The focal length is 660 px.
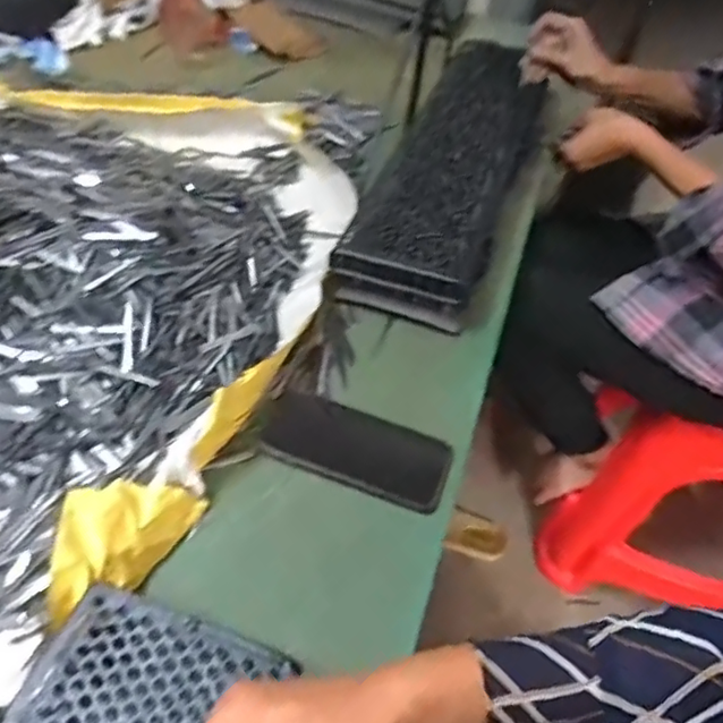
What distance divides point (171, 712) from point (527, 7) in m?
2.414

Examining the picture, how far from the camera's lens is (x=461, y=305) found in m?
0.693

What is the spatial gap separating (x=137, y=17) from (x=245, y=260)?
0.710m

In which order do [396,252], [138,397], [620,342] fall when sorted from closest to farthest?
[138,397]
[396,252]
[620,342]

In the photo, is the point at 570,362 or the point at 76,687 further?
the point at 570,362

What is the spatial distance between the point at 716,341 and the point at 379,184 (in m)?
0.437

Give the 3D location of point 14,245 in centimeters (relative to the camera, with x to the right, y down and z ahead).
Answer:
(-34.3, -11.5, 65.0)

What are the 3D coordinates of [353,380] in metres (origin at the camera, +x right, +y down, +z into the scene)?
(-0.009, 0.019, 0.677)

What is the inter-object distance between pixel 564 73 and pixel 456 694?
893mm

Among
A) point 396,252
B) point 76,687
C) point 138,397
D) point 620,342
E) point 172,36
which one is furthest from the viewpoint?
point 172,36

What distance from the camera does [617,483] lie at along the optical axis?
1.060 meters

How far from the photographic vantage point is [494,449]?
4.515ft

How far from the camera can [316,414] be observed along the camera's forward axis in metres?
0.632

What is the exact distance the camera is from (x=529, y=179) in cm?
91.9

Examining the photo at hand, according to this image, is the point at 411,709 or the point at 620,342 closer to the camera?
the point at 411,709

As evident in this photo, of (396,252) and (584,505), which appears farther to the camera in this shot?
(584,505)

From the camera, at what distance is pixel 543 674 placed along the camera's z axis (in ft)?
1.128

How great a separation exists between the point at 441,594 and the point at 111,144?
0.867 metres

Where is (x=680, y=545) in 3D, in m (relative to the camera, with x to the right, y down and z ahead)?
(0.676, 0.390, 1.397)

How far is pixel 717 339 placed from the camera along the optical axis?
0.777 meters

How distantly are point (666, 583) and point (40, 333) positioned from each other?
3.253 ft

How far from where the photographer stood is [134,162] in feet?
2.795

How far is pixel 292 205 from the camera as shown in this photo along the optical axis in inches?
33.39
